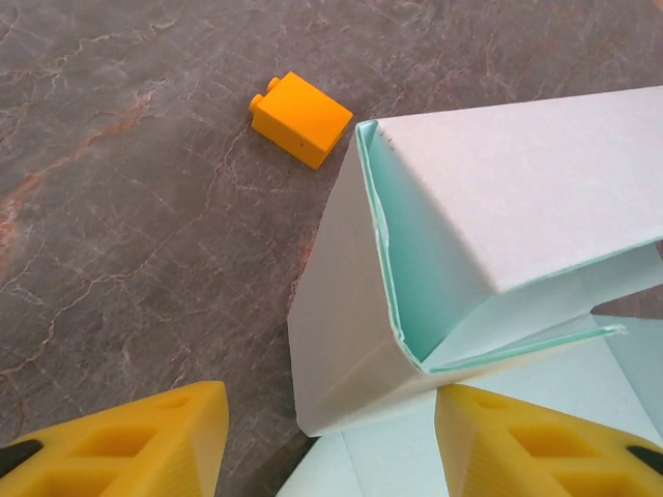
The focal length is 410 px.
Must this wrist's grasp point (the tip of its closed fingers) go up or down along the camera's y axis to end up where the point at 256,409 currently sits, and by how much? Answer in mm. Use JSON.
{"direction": "down", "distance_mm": 23}

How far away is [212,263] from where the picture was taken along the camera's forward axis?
16.3 centimetres

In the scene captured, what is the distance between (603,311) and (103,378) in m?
0.25

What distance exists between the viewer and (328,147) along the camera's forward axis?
0.621 feet

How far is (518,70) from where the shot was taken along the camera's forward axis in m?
0.30

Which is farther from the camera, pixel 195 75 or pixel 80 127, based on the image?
pixel 195 75

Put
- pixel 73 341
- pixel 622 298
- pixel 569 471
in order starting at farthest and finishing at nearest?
1. pixel 622 298
2. pixel 73 341
3. pixel 569 471

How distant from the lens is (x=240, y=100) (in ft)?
0.66

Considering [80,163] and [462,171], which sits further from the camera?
[80,163]

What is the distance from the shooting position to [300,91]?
197 millimetres

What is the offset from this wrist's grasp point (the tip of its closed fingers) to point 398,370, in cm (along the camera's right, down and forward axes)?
(1.2, -1.2, -1.9)

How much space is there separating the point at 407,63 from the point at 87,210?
0.681 ft

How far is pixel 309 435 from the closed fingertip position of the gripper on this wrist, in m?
0.06

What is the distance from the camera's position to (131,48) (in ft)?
0.63

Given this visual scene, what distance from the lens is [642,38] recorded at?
0.41 meters

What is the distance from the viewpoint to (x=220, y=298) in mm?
159

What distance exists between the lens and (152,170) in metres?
0.17

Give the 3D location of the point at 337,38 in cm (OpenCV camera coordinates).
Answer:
(0.7, -12.9, 24.7)

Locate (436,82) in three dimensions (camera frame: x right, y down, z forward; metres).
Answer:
(0.072, -0.109, 0.264)

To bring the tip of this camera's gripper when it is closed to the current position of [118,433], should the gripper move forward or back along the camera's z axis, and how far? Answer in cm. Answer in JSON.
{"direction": "back", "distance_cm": 2.3}

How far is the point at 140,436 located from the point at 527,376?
179mm

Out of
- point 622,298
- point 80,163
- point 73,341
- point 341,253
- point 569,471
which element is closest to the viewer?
point 569,471

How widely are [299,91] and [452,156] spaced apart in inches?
5.47

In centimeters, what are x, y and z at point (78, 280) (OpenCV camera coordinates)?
(-8.8, 1.1, 14.4)

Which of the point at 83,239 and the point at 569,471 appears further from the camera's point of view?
the point at 83,239

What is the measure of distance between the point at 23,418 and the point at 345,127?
17.0 centimetres

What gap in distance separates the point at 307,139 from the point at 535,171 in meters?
0.12
